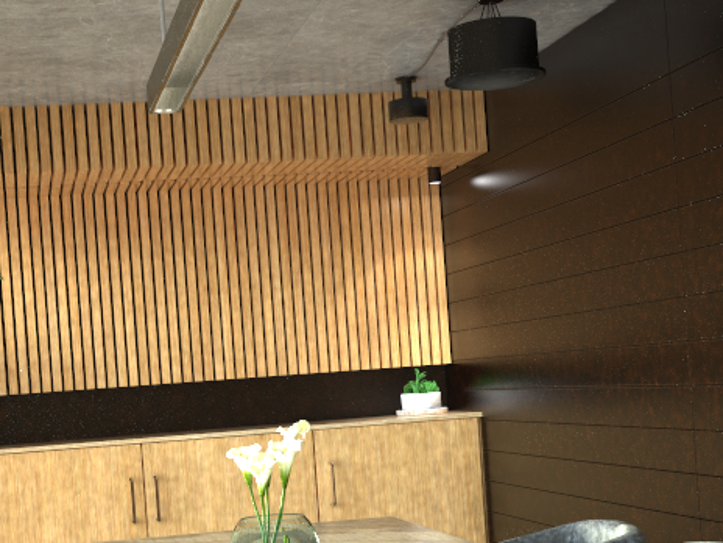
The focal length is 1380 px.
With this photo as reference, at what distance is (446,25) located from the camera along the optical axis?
309 inches

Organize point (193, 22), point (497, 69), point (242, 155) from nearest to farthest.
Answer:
point (193, 22)
point (497, 69)
point (242, 155)

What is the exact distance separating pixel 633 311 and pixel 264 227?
11.9 feet

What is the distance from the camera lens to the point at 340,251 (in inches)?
414

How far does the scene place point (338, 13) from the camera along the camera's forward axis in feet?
24.2

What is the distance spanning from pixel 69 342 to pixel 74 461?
1035 mm

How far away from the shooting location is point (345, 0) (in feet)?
23.5

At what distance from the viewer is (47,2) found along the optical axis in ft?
21.9

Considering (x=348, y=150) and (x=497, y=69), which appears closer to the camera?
(x=497, y=69)

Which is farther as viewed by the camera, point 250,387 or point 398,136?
point 250,387

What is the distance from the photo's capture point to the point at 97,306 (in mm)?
10046

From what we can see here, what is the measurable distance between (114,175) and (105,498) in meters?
2.21

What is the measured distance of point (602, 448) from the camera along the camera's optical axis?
8022mm

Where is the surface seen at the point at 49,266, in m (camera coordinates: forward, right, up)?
(9.99, -2.28, 0.04)

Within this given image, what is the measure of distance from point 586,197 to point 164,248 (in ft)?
11.3

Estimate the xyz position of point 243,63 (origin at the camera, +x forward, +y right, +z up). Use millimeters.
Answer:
(8302, -703, 1228)

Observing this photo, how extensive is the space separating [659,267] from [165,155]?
3.46 m

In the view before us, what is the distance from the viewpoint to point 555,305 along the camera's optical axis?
28.3 ft

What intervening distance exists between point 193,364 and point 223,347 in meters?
0.26

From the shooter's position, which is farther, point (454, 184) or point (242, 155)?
point (454, 184)

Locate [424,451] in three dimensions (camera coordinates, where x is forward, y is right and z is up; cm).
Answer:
(992, 45, -129)

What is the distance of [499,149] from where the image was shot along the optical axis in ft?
31.0

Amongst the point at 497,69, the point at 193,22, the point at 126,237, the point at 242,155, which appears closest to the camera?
the point at 193,22
